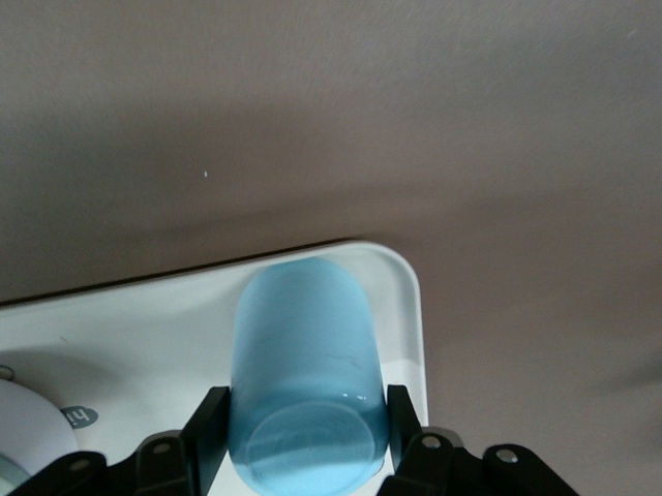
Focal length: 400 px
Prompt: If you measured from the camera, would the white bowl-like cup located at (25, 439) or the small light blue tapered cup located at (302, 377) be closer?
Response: the small light blue tapered cup

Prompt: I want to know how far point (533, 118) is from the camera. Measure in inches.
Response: about 7.7 in

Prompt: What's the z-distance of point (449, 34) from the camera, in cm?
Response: about 17.6 cm

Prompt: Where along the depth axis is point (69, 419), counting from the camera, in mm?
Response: about 221 mm

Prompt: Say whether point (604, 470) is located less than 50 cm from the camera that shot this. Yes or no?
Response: yes

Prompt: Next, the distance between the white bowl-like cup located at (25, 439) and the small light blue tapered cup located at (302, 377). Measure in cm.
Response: about 15.0 cm

